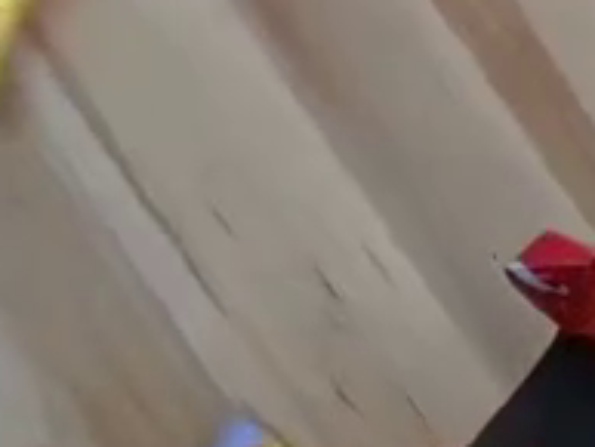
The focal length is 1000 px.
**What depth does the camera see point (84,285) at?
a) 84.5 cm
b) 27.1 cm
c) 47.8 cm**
b) 27.1 cm

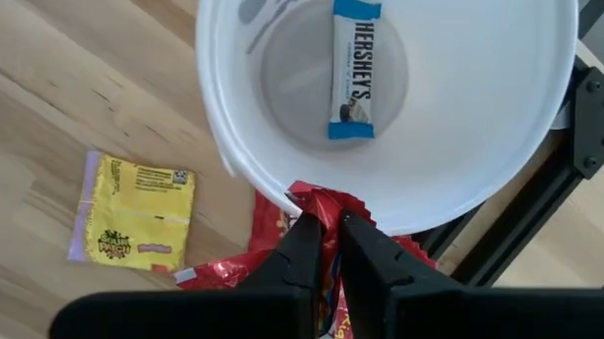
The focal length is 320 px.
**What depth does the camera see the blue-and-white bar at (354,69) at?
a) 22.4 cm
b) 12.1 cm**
a) 22.4 cm

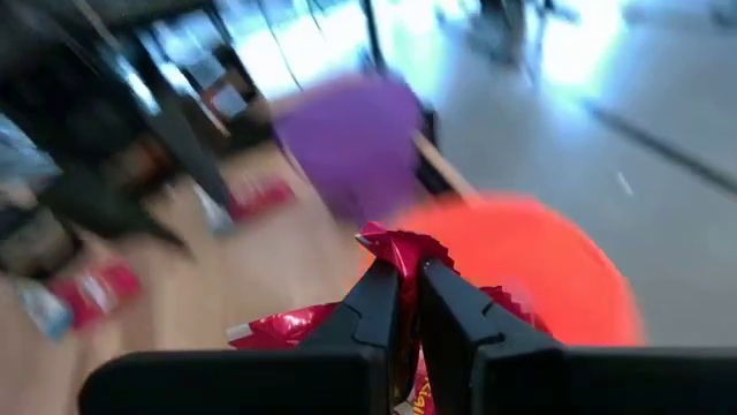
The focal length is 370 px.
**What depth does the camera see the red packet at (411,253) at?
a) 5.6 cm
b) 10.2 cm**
b) 10.2 cm

